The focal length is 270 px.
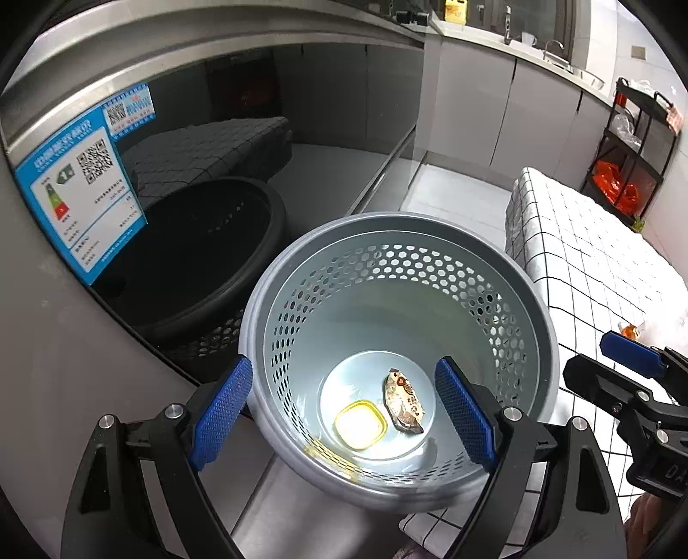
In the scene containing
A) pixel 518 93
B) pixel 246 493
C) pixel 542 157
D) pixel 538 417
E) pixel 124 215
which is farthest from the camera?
pixel 542 157

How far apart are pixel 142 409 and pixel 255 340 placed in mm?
101

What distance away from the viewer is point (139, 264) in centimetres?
10.6

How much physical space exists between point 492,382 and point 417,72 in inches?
29.15

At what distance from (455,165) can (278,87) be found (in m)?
1.34

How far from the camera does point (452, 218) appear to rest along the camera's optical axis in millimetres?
990

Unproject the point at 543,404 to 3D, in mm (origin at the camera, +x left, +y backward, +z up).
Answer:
(-149, -140, -87)

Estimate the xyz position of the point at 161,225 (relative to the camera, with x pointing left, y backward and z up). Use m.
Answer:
(0.097, -0.113, 0.033)

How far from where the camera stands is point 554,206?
0.34m

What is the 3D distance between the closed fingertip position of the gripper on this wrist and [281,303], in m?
0.12

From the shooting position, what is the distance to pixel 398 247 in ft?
0.94

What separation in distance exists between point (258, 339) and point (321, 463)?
9.8 cm

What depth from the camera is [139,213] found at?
95 mm

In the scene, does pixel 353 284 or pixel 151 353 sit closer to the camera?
pixel 151 353

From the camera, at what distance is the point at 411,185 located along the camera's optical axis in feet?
3.70

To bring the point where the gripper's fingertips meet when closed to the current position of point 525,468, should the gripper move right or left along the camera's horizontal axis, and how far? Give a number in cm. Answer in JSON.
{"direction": "right", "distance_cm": 4.8}

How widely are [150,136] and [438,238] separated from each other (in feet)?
0.87

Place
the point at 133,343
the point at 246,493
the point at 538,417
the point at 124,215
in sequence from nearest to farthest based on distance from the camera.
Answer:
1. the point at 124,215
2. the point at 133,343
3. the point at 538,417
4. the point at 246,493

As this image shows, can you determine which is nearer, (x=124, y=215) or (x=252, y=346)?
(x=124, y=215)

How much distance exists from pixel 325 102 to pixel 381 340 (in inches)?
13.18

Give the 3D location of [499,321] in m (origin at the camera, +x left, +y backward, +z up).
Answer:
(-0.168, -0.247, -0.037)

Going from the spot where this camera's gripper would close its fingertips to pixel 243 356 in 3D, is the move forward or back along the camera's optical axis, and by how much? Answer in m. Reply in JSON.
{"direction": "back", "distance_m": 0.024}

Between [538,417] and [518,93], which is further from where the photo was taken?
[518,93]

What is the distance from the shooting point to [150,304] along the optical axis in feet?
0.40

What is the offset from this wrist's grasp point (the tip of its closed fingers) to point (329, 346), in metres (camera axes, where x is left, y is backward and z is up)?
(0.021, -0.239, -0.048)

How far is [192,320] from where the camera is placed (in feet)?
0.53

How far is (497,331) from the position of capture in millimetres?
252
